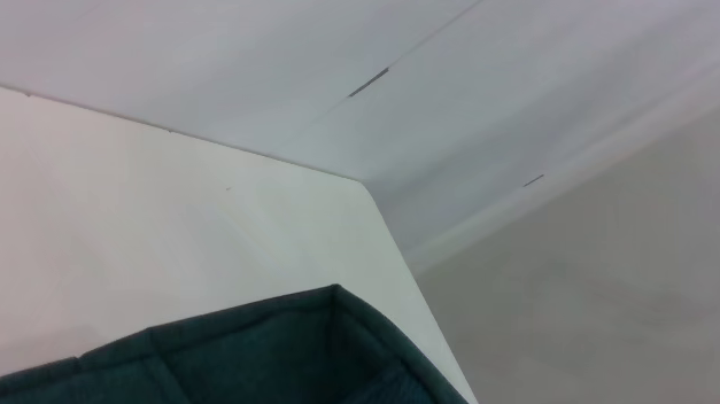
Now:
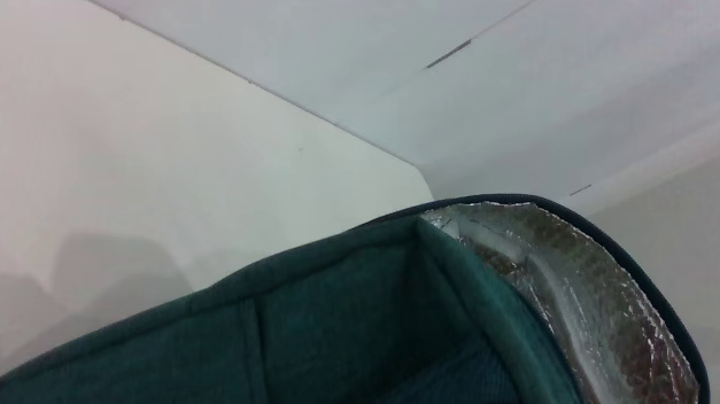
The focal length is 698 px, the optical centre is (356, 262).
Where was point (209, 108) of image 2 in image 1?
[124, 166]
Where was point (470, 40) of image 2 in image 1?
[387, 68]
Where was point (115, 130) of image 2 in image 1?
[20, 211]
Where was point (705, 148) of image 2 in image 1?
[651, 130]
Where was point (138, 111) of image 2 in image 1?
[45, 186]
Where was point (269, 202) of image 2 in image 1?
[191, 250]
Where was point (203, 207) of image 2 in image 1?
[118, 269]
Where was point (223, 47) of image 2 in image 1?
[134, 105]
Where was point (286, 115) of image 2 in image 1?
[211, 155]
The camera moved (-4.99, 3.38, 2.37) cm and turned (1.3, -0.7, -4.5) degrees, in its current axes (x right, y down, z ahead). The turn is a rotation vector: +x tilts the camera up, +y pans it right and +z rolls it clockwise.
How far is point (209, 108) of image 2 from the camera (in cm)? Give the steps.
Same point in image 1: (124, 166)
Lens distortion: small
Without the rotation = (124, 166) rotated by (-1.3, 0.7, 4.5) degrees = (142, 165)
Shift in x = 142 - 209 = -67 px
Pixels from centre = 142 - 356 = -214 px
Depth = (focal length * move right - pixels from centre * move ahead) / shift = (698 * (-4.99) - (-214) * 2.37) / (-67) = (-3483.02 - (-507.18)) / (-67) = -2975.84 / (-67) = 44.4 cm
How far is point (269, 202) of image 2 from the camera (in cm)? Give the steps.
Same point in image 1: (191, 250)
Lens distortion: small
Without the rotation = (191, 250) rotated by (-1.3, 0.7, 4.5) degrees = (201, 253)
Shift in x = 201 - 269 = -68 px
Pixels from centre = 201 - 356 = -155 px
Depth = (focal length * move right - pixels from centre * move ahead) / shift = (698 * (-4.99) - (-155) * 2.37) / (-68) = (-3483.02 - (-367.35)) / (-68) = -3115.67 / (-68) = 45.8 cm
